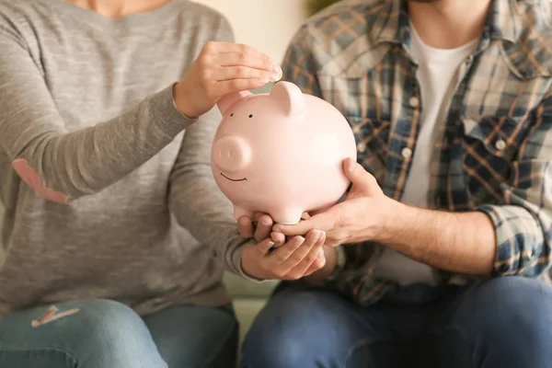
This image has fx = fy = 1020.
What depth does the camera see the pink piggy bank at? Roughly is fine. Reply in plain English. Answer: That's 138 centimetres.
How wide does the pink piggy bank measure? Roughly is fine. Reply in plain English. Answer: 18 centimetres
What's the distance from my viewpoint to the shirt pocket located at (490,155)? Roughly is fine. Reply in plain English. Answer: 171 centimetres, roughly.
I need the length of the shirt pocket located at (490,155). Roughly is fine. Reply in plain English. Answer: Estimated 15 centimetres.
